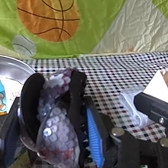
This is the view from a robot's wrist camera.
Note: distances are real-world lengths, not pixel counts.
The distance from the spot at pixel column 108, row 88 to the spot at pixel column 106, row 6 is 218 millimetres.
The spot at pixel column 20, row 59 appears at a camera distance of 422 millimetres.
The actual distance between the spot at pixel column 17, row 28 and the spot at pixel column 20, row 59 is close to 91 millimetres.
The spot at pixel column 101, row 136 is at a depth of 82 millimetres.
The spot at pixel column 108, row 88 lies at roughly 340 millimetres from the camera.
